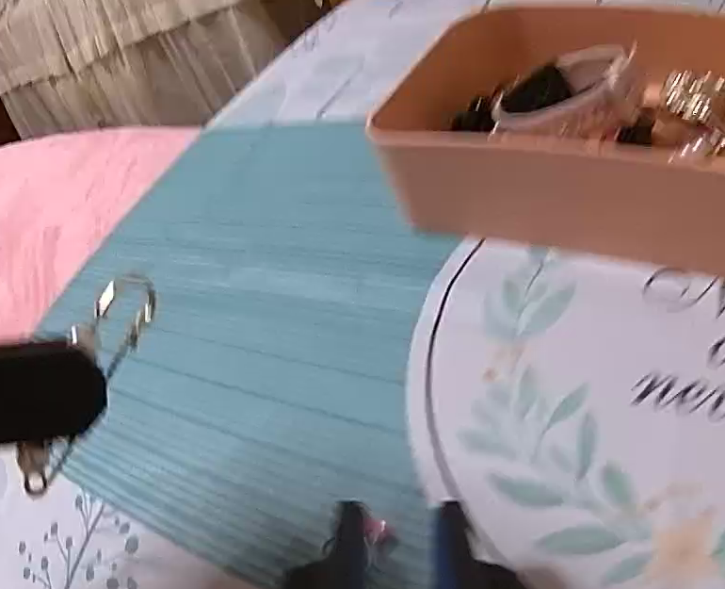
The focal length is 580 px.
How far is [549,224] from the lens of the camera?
0.193 meters

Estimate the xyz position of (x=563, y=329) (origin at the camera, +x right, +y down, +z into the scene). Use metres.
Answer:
(0.064, 0.010, 0.177)

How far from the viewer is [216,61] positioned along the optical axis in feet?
4.194

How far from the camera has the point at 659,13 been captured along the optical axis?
219mm

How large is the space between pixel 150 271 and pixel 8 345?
0.631 feet

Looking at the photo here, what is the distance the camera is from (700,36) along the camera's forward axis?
0.216 metres

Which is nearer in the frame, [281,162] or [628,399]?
[628,399]

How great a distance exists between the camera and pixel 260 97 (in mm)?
381

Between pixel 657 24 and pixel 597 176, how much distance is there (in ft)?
0.413

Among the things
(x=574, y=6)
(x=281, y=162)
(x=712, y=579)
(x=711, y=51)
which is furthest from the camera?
(x=281, y=162)

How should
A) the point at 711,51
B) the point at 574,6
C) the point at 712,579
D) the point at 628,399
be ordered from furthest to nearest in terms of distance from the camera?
the point at 574,6
the point at 711,51
the point at 628,399
the point at 712,579

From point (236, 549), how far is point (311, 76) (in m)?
0.313

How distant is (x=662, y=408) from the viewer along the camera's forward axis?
0.483ft

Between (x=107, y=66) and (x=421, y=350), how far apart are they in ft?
5.244

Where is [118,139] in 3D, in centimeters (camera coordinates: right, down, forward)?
(-36.0, -23.7, 78.0)

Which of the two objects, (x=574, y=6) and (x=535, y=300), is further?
(x=574, y=6)

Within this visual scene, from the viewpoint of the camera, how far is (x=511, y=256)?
0.675 feet

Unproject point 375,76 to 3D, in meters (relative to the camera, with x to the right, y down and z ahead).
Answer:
(0.006, -0.137, 0.344)

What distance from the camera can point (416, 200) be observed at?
8.58 inches

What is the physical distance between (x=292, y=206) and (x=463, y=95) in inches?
3.81

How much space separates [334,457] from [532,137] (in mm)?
137

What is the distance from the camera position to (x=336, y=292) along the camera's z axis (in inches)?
8.79

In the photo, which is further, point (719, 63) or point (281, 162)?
point (281, 162)
